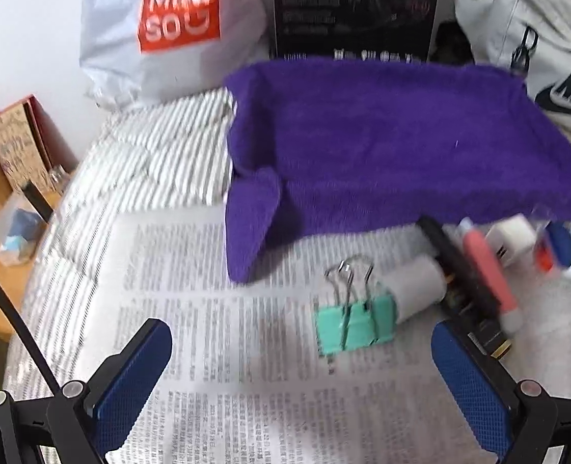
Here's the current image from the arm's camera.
Question: Where along the depth axis is the spot at (239,433), counting from the camera (centimeters)? Leave out the unit.
Answer: 13.7

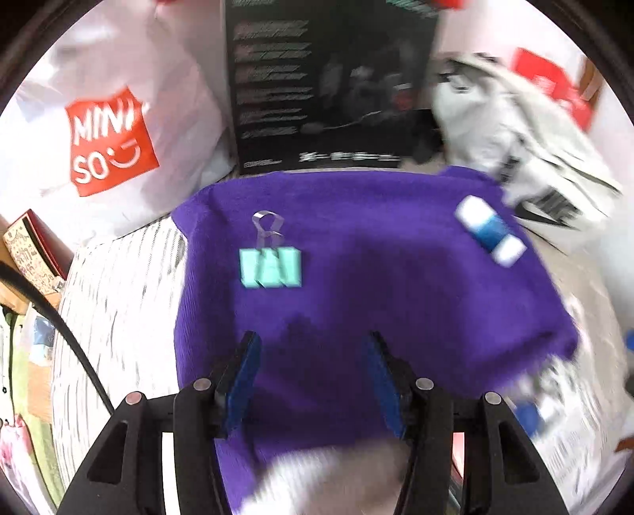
Question: Where along the depth axis is the spot at (159,212), counting from the camera (centimeters)? Leave out the unit.
Answer: 20.4

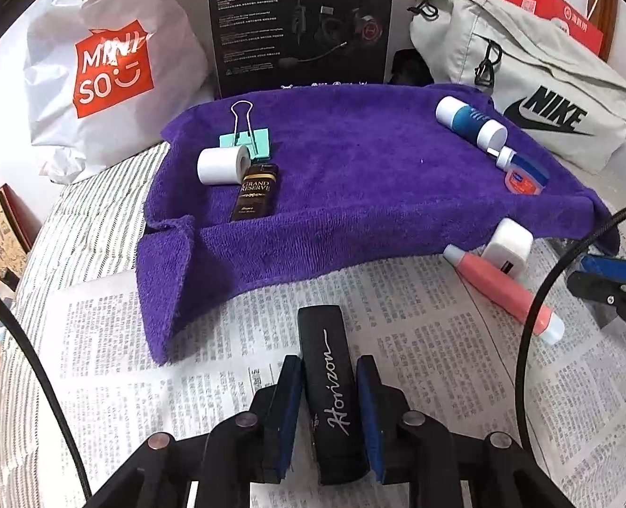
Question: Where along the depth axis is the spot at (235,339), counting from the camera (centimeters)? Leave out the unit.
Answer: 13.3

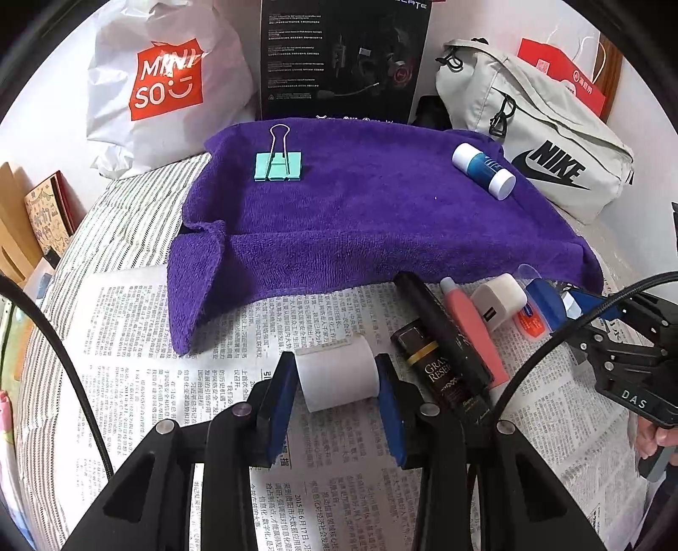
Question: Where along the depth axis is the spot at (511,121), counting from the camera (centimeters)? Leave out the unit.
Answer: 22.3

